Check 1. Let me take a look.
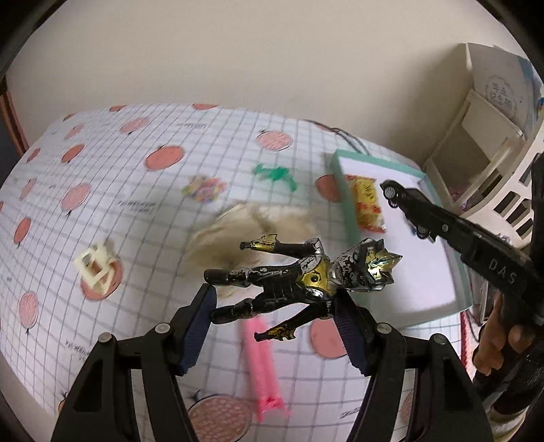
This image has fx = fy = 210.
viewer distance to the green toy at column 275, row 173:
12.2 inches
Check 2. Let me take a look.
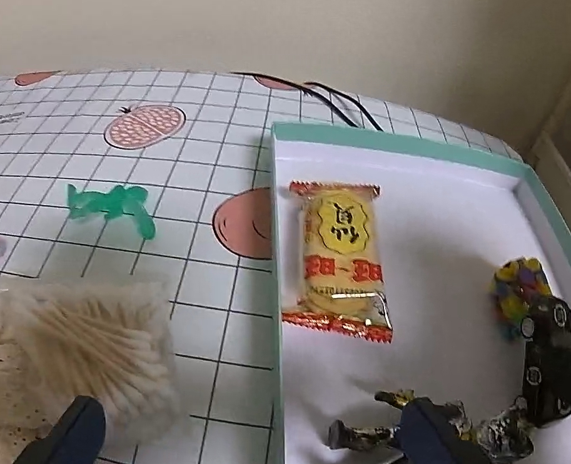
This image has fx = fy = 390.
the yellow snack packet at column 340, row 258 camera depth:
7.7 inches
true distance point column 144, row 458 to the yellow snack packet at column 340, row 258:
5.3 inches
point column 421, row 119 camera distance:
14.6 inches
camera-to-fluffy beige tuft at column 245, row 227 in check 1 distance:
8.6 inches
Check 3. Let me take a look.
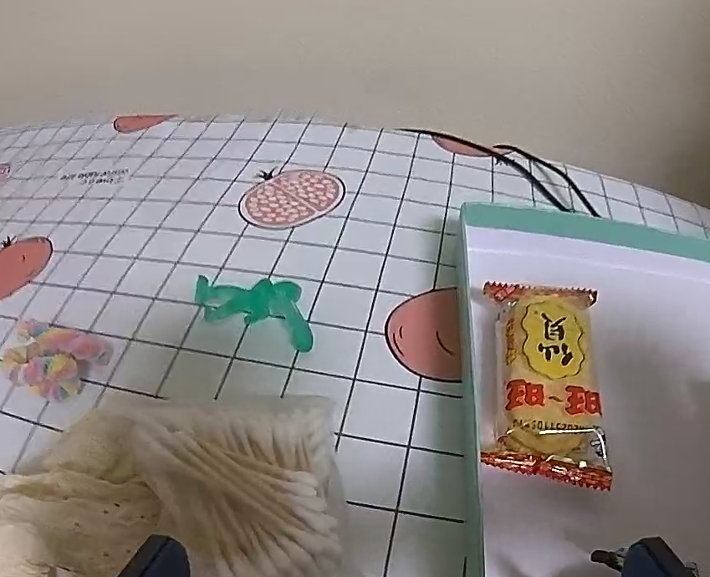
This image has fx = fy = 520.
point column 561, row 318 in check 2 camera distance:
6.5 inches
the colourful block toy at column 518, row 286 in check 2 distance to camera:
7.6 inches
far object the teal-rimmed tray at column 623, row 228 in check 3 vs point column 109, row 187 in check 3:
point column 109, row 187 in check 3
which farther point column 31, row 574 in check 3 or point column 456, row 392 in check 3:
point column 456, row 392 in check 3
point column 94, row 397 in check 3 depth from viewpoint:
8.7 inches
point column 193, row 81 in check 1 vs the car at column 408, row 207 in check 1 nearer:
the car at column 408, row 207 in check 1
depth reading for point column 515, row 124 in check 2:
17.5 inches
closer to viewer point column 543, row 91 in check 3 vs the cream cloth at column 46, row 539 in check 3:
the cream cloth at column 46, row 539 in check 3
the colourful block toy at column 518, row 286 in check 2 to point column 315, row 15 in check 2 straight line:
13.9 inches
